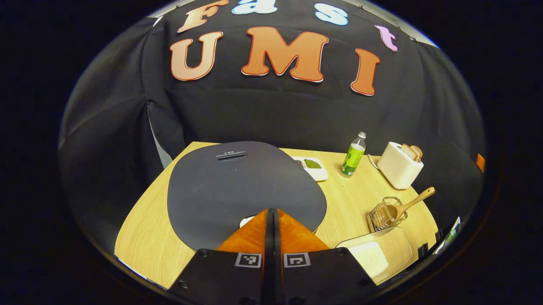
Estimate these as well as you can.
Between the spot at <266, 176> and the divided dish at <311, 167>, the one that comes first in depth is the spot at <266, 176>.
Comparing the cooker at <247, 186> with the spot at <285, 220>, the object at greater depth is the cooker at <247, 186>.
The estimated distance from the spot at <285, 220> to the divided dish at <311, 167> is 443 mm.
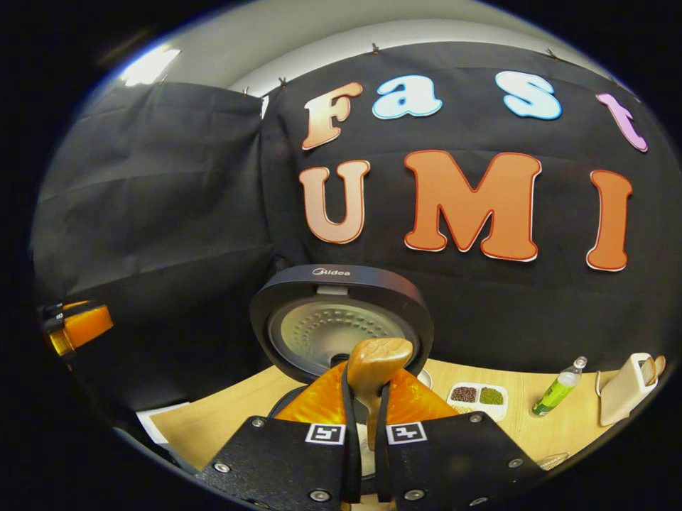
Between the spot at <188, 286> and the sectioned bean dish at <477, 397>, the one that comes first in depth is the sectioned bean dish at <477, 397>.
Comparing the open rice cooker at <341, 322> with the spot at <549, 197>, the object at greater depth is the spot at <549, 197>.
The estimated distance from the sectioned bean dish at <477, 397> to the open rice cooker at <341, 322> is 445 mm.
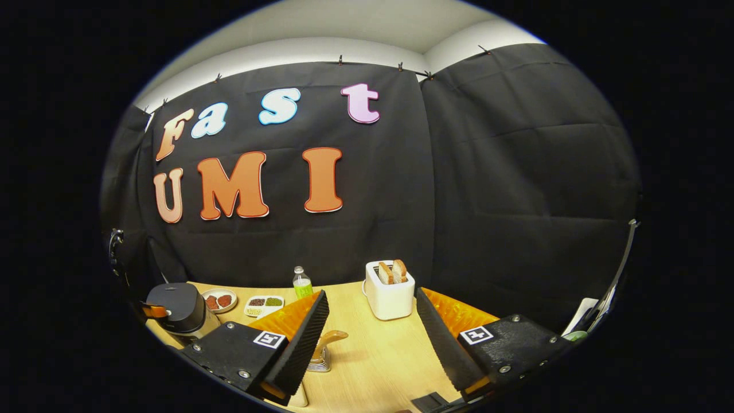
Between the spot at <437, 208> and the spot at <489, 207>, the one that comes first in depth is the spot at <489, 207>.
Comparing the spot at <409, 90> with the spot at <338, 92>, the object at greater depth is the spot at <409, 90>.
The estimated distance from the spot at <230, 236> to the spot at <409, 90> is 1279 mm.
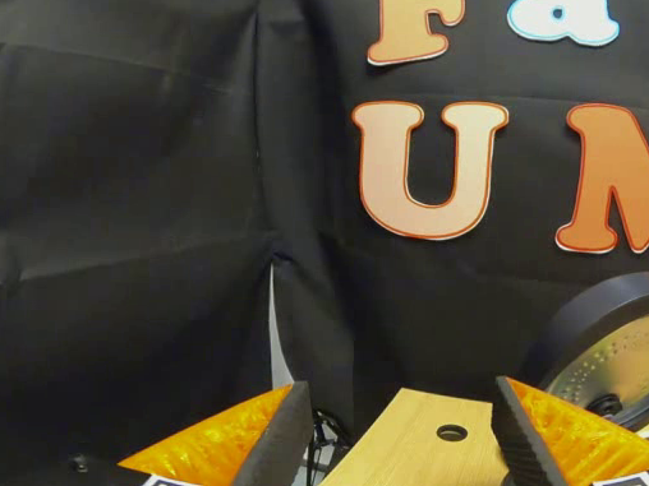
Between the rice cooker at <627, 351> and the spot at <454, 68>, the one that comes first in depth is the rice cooker at <627, 351>.
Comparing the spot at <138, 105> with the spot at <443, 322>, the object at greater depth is the spot at <443, 322>.
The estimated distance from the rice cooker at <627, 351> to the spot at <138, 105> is 825 mm.
